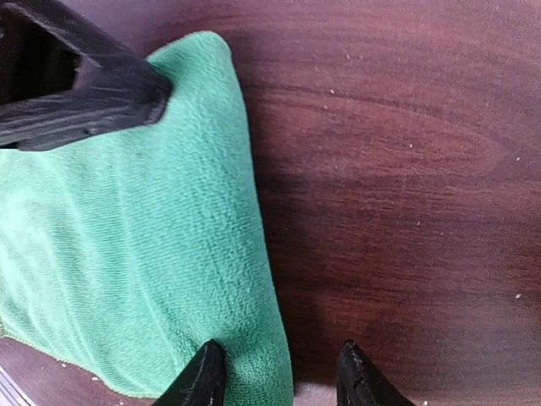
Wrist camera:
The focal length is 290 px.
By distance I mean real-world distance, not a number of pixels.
* **distance the point at <407, 263> to the point at <45, 170>:** 19 cm.
* **true distance the point at <182, 116> to the point at <308, 286>:** 8 cm.
* **range to the point at <330, 279>:** 10 cm.
* **est. distance the point at <155, 47> to the point at <330, 279>:** 14 cm.
* **the point at <155, 47> depth (from camera):** 13 cm.
